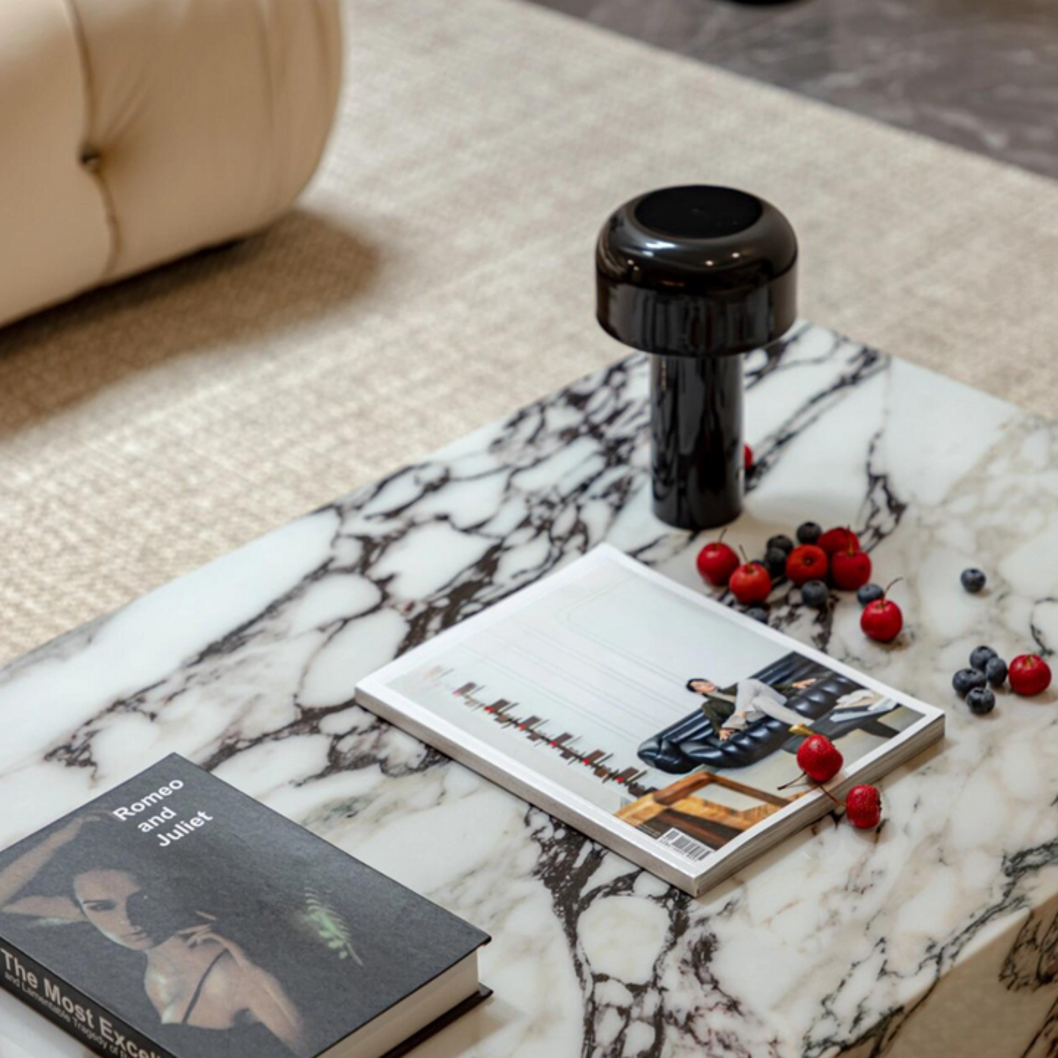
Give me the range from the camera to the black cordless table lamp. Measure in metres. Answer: 1.61 metres
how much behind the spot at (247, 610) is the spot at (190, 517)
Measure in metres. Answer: 0.50 metres
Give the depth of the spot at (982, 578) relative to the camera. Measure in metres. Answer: 1.63 metres
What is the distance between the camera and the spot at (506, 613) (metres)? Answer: 1.63 metres
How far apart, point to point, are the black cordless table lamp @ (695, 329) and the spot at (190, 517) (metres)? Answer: 0.65 metres
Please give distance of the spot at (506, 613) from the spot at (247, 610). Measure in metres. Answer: 0.16 metres
